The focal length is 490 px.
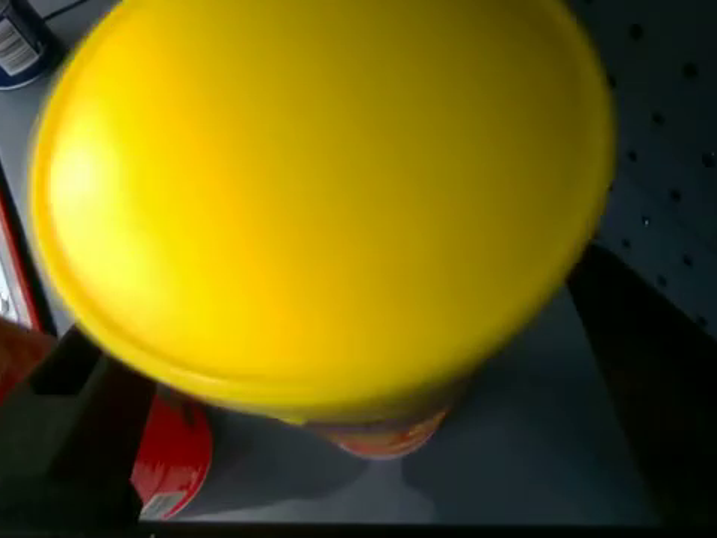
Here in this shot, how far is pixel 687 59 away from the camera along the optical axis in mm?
187

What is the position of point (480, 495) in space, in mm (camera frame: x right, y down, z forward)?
(56, 104, 231)

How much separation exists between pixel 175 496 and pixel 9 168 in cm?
26.2

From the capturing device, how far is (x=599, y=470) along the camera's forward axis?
23.3 cm

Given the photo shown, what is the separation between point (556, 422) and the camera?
0.242 m

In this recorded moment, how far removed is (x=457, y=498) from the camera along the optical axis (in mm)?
231

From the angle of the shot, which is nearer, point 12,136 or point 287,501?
point 287,501

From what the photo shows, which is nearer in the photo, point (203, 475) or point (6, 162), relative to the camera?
point (203, 475)

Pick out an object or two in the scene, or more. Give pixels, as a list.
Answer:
- lid [324,195]

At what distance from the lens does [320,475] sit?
23.8cm

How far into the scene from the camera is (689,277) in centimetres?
24.1

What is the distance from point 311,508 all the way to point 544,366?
13.3cm

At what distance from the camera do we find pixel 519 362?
25.4 cm

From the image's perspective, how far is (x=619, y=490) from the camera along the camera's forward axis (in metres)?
0.229

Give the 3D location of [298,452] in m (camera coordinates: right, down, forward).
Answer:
(-0.030, 0.090, 0.243)

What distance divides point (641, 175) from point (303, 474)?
212 millimetres

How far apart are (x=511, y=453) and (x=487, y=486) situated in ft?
0.063
